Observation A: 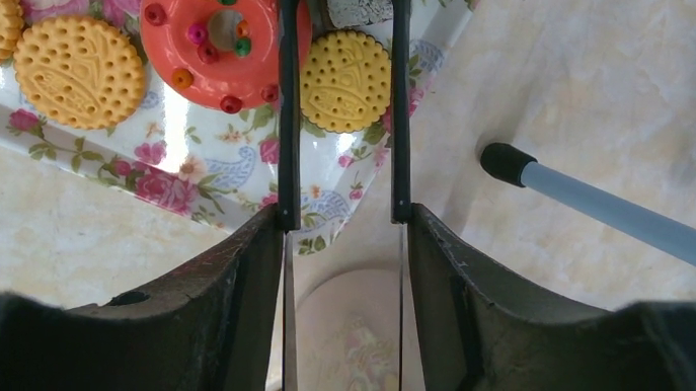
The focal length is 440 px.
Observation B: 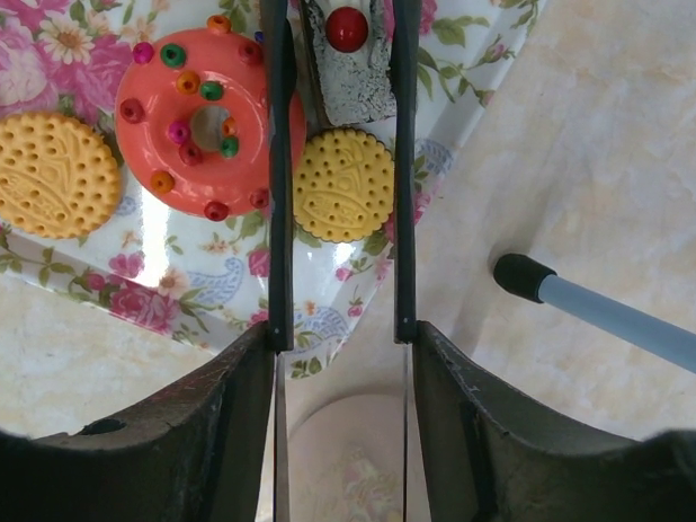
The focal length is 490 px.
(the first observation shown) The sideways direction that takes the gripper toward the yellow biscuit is left.
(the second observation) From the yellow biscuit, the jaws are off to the right as seen in the photo.
